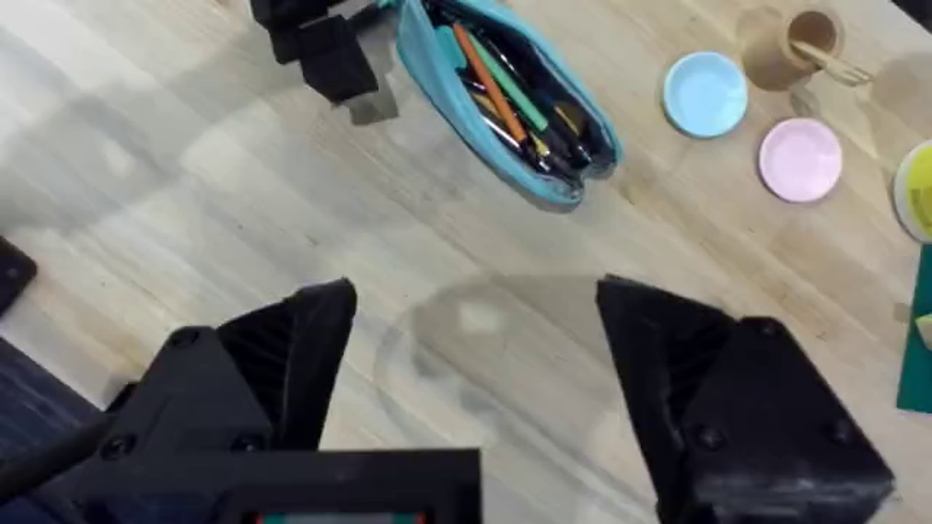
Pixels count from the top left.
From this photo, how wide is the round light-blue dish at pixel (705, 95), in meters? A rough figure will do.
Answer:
0.08
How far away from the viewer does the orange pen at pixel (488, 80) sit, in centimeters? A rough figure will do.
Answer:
46
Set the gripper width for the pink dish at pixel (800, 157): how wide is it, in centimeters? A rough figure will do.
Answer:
8
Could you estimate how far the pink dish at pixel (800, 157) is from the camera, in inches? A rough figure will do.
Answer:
20
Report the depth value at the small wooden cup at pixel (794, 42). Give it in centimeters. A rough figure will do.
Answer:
47
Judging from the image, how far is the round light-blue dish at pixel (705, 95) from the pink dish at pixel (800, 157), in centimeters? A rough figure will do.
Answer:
11
